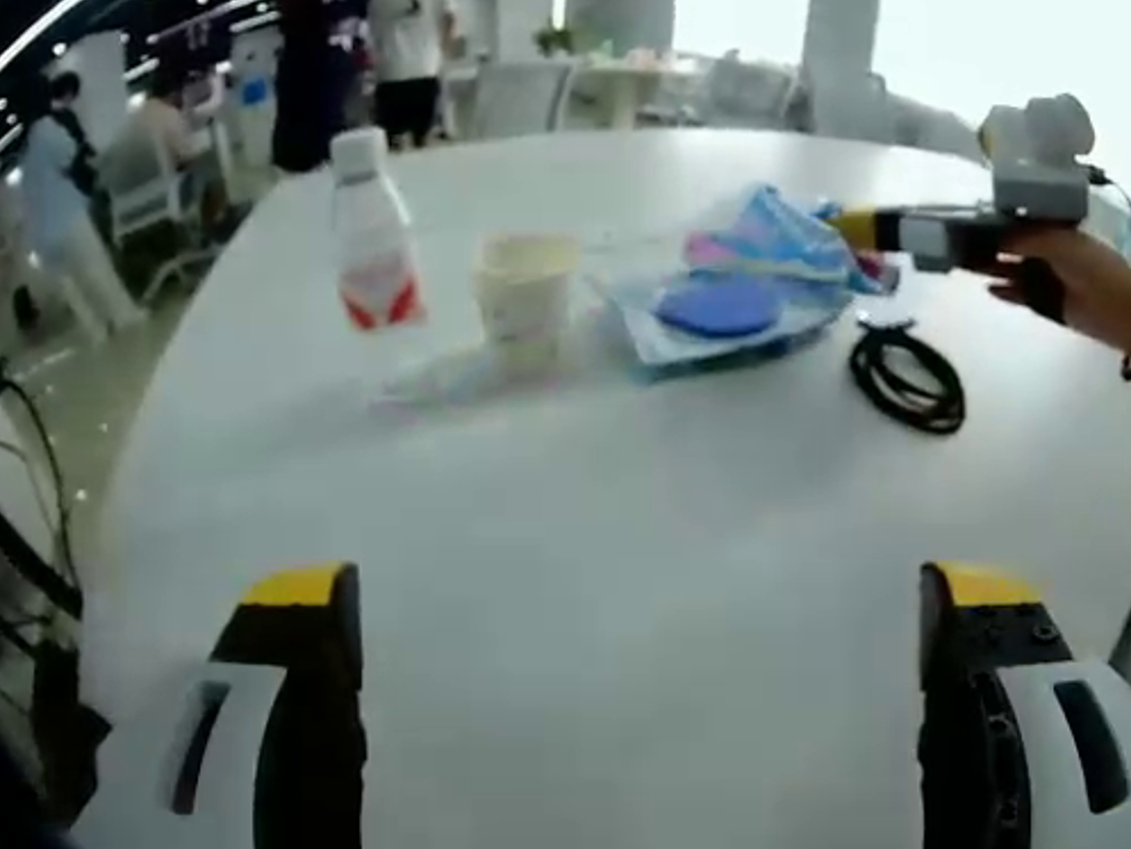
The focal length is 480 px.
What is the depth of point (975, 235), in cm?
21.6
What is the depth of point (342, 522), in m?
0.222
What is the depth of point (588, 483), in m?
0.263
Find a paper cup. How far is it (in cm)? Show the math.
Pixel: (526, 294)
Edges: (477, 293), (567, 305)
Apparent size = √((567 − 477)² + (305 − 293)²) = 91 px
Actual size ≈ 5.8 cm
Depth = focal length × actual size ÷ apparent size = 480 × 5.8 ÷ 91 = 30.6 cm
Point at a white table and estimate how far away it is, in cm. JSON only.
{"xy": [640, 492], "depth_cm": 26.0}
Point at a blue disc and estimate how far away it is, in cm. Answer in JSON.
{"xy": [720, 306], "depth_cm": 39.6}
